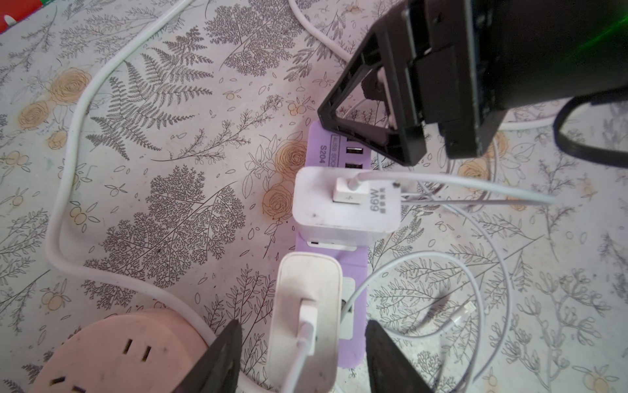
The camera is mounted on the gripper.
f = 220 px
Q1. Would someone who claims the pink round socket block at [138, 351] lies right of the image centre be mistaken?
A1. yes

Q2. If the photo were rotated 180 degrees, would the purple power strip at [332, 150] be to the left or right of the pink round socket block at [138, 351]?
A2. left

